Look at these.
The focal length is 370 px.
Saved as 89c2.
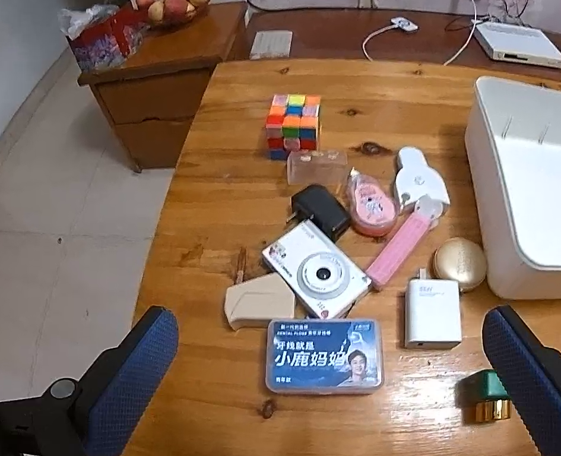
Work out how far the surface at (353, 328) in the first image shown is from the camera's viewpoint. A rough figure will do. 27 cm
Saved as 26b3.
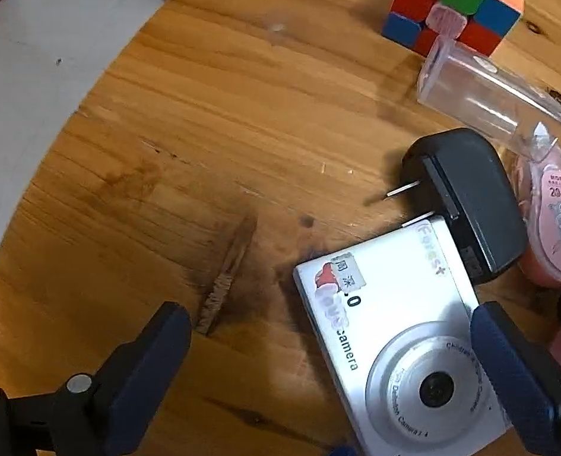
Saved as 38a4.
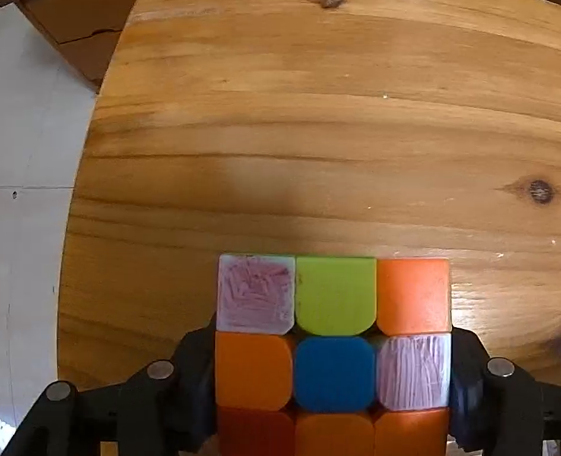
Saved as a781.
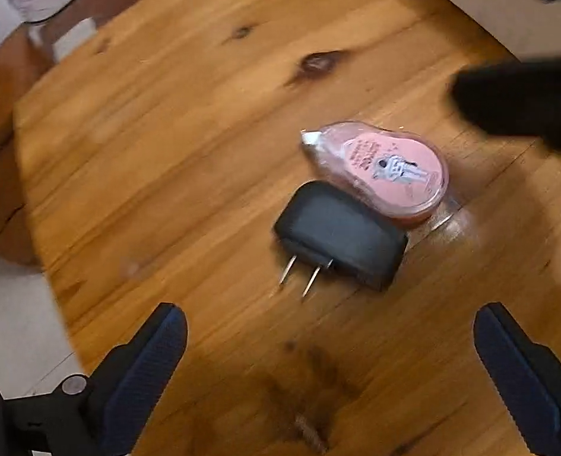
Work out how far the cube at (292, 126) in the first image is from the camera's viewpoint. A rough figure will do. 37 cm
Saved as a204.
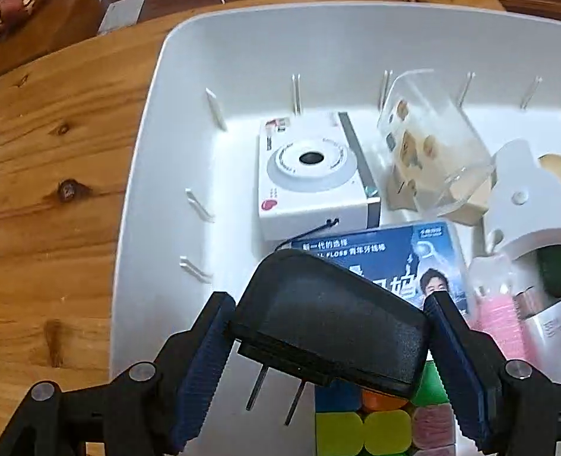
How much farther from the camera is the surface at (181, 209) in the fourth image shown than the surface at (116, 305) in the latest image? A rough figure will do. 9 cm
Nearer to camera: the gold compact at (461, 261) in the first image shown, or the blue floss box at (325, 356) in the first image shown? The blue floss box
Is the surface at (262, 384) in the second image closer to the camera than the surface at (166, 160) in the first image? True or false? True
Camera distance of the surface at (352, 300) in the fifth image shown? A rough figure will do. 10 cm
